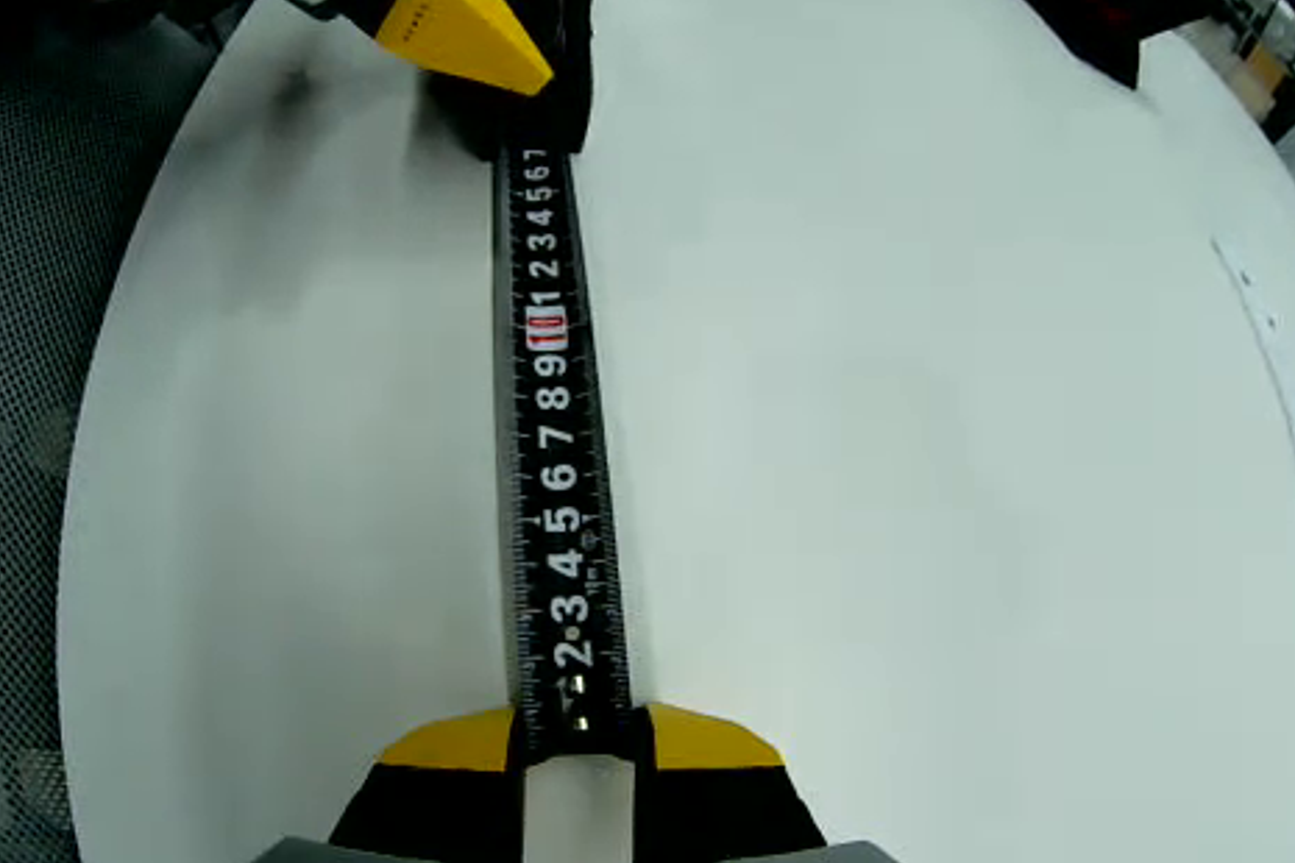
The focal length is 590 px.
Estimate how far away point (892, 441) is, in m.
0.145
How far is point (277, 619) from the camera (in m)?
0.133
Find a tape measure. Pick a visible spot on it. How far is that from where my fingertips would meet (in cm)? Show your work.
Where the fingertips would meet: pixel (599, 682), depth ≈ 12.5 cm
Tape measure: pixel (563, 586), depth ≈ 11.8 cm
Forward = object depth - fingertip depth = 11.8 - 12.5 = -0.7 cm
Right of the fingertips ≈ -0.8 cm
Down from the fingertips ≈ -2.6 cm
Straight-line distance = sqrt(forward^2 + right^2 + down^2) = sqrt((-0.7)^2 + (-0.8)^2 + (-2.6)^2) = 2.8 cm
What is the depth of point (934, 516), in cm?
13.7
